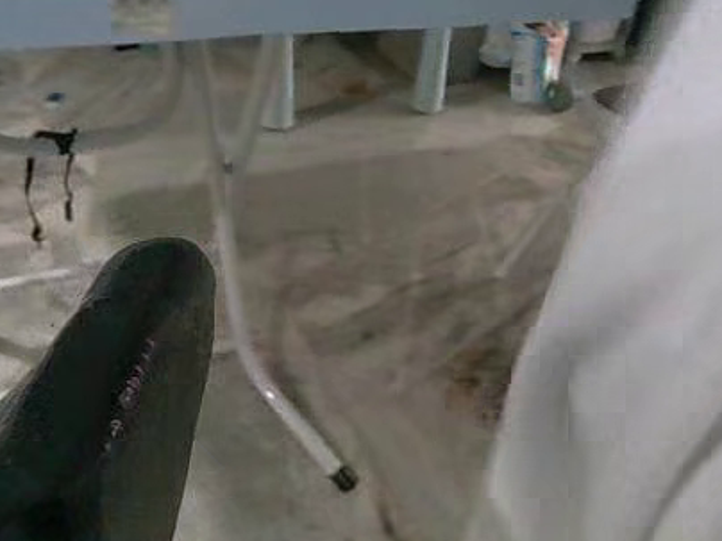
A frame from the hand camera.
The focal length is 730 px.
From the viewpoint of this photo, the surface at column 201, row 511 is 88.9 centimetres away.
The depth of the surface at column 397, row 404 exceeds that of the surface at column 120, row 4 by 68.8 centimetres.
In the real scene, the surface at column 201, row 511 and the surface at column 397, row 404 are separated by 30.5 centimetres, point to point.
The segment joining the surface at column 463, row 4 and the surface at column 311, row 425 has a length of 68.3 centimetres.
